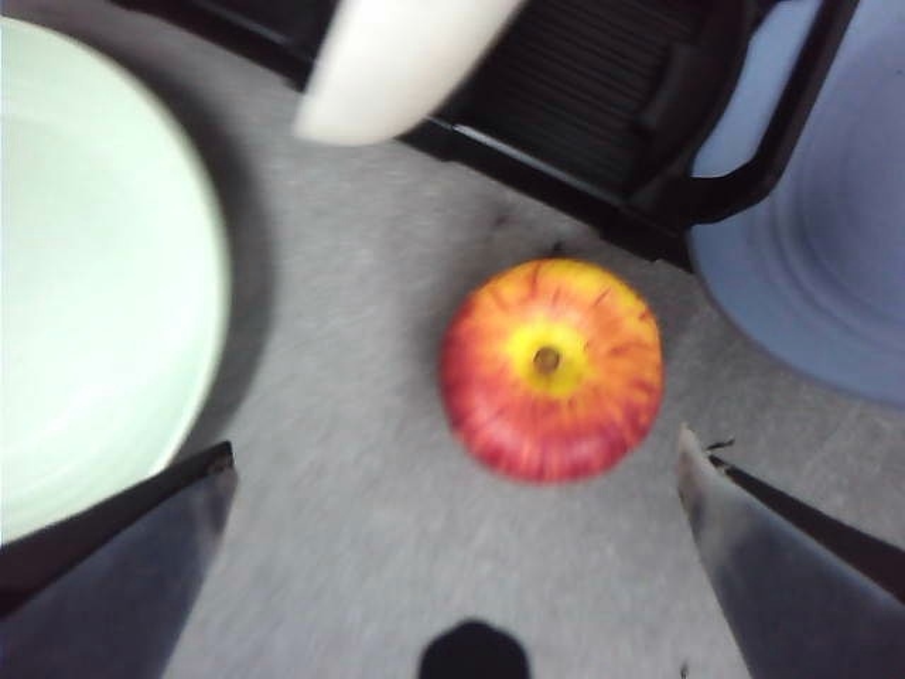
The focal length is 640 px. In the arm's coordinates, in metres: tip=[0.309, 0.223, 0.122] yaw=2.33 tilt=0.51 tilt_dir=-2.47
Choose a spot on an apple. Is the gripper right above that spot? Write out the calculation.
Apple: pixel (553, 369)
Where the gripper would land: (445, 443)
Offset right in the picture ≈ 0.028 m
Offset up in the picture ≈ 0.024 m
Picture right, in the arm's axes = (cos(yaw), sin(yaw)) = (cos(2.33), sin(2.33)) = (-0.688, 0.725)
Picture up, in the arm's axes = (-sin(yaw), cos(yaw)) = (-0.725, -0.688)
Move = offset right · picture right + offset up · picture up = 0.028 · (-0.688, 0.725) + 0.024 · (-0.725, -0.688) = (-0.037, 0.004) m
Goal = tip + move = (0.309, 0.223) + (-0.037, 0.004) = (0.272, 0.227) m
Length of the move = √((-0.037)² + 0.004²) = 0.037 m
Lined up (within 0.02 m)? 0.037 ≥ 0.02, so no
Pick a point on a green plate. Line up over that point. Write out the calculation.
Green plate: pixel (85, 269)
Where the gripper would land: (445, 443)
Offset right in the picture ≈ -0.135 m
Offset up in the picture ≈ 0.062 m
Picture right, in the arm's axes = (cos(yaw), sin(yaw)) = (cos(2.33), sin(2.33)) = (-0.688, 0.725)
Picture up, in the arm's axes = (-sin(yaw), cos(yaw)) = (-0.725, -0.688)
Move = offset right · picture right + offset up · picture up = -0.135 · (-0.688, 0.725) + 0.062 · (-0.725, -0.688) = (0.048, -0.141) m
Goal = tip + move = (0.309, 0.223) + (0.048, -0.141) = (0.357, 0.082) m
Length of the move = √(0.048² + (-0.141)²) = 0.149 m
Lined up to begin with (within 0.02 m)? 0.149 ≥ 0.02, so no
